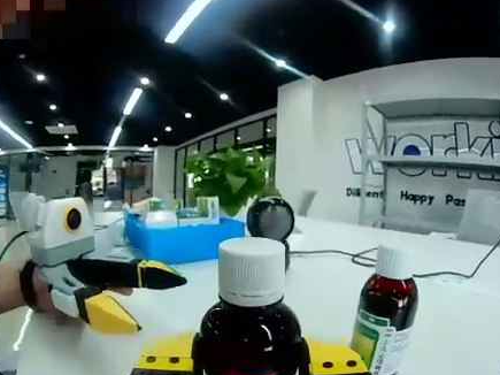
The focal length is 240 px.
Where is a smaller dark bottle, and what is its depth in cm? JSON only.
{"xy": [251, 344], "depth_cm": 8.2}
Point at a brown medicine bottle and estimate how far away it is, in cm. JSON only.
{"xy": [389, 299], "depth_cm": 14.4}
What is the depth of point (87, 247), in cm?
22.8
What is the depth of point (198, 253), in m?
0.49
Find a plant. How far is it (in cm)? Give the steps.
Position in the image: (232, 175)
Endpoints: (193, 182), (266, 182)
Size in the image = 266 − 193 = 73 px
Real size ≈ 25.0 cm
Distance = focal length × real size ÷ size in the image = 240 × 25.0 ÷ 73 = 82.2 cm
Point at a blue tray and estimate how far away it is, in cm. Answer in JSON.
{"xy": [186, 244], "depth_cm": 47.8}
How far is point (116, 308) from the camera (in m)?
0.15
